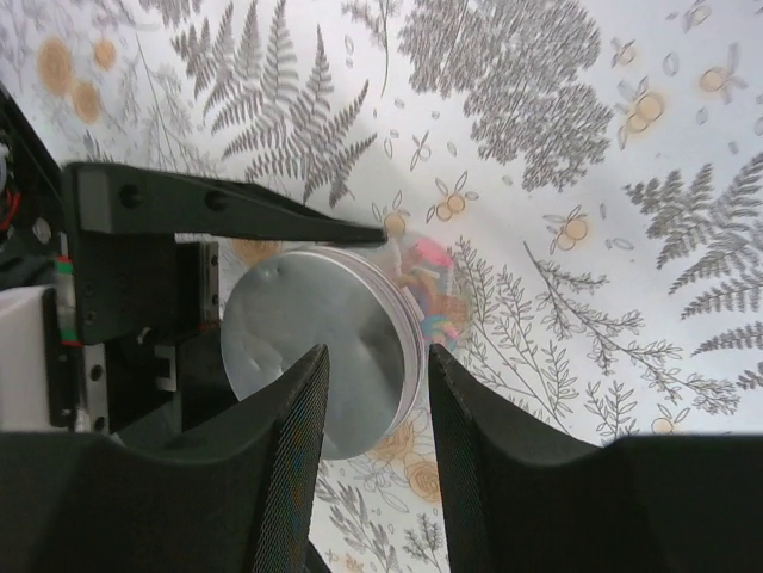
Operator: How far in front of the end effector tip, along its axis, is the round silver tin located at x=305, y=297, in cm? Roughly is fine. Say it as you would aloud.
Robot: Three centimetres.
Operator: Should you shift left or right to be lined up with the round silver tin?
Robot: Left.
